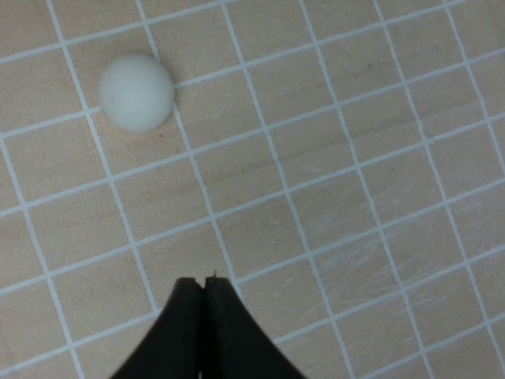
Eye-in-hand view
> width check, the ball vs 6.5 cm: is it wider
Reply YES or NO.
NO.
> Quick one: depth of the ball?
Around 23.6 cm.
